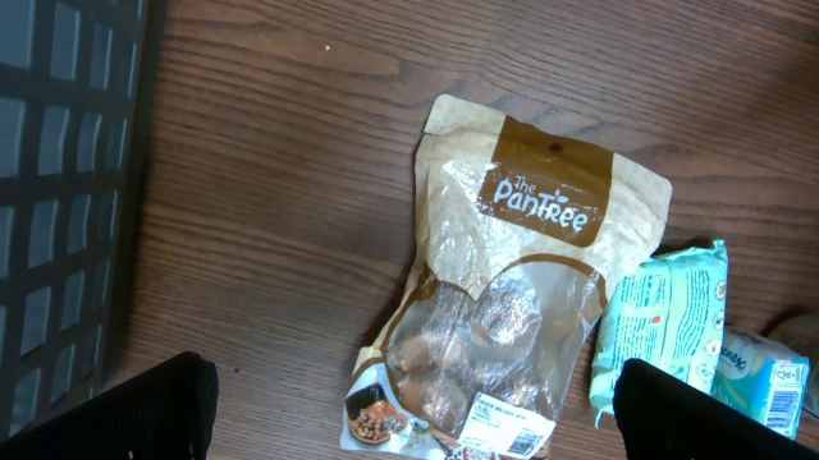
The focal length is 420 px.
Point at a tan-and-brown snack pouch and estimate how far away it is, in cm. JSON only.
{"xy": [541, 211], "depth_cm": 23.2}
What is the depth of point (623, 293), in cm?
25.3
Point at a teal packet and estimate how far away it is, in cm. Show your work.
Location: (663, 314)
Edge pixels: (600, 327), (721, 339)
Size in the image = sqrt((721 - 600)^2 + (339 - 327)^2) = 122 px
Physical size: about 7.7 cm
Depth = focal length * physical size / size in the image = 420 * 7.7 / 122 = 26.5 cm
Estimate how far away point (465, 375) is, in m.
0.246
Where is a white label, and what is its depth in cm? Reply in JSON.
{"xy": [507, 429], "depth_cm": 24.8}
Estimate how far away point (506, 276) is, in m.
0.239
